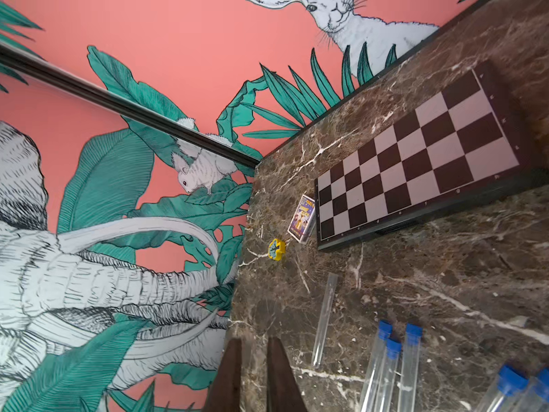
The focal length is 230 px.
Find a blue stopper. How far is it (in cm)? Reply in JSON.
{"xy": [513, 382], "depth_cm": 19.6}
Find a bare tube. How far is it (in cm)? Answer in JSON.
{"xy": [326, 309], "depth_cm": 39.7}
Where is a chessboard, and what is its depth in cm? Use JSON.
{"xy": [456, 156], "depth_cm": 25.9}
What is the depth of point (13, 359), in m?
0.541
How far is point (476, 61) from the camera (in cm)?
29.2
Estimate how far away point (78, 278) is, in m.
0.615
